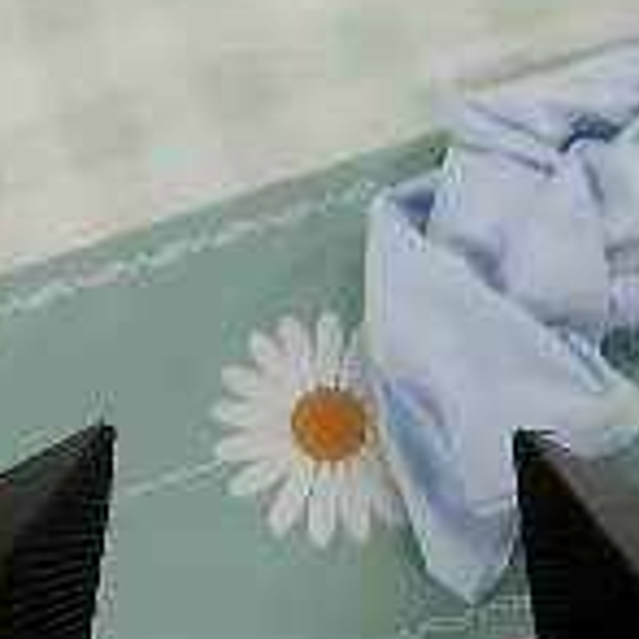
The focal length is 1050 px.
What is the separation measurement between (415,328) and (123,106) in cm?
19.4

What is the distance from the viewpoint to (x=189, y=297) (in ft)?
1.756

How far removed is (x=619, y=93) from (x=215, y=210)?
0.220 meters

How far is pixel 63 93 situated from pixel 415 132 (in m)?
0.188

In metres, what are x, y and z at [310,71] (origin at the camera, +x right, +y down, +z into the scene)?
(-0.005, -0.132, 0.552)

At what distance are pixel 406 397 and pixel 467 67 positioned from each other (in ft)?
0.587

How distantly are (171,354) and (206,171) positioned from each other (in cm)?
9.7

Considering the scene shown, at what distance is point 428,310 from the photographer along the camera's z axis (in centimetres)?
52.0

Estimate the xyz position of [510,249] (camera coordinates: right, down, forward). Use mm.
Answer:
(97, -35, 530)

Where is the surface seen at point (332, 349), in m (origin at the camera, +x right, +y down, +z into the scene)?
(0.007, 0.015, 0.529)

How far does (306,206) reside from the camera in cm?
54.1

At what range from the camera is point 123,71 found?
21.83 inches

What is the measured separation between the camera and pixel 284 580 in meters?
0.517

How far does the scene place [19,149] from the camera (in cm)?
55.0

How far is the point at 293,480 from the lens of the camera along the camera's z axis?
0.521 m

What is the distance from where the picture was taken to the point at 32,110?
1.813 feet

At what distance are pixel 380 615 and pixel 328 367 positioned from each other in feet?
0.407

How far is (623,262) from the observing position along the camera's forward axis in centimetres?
53.1
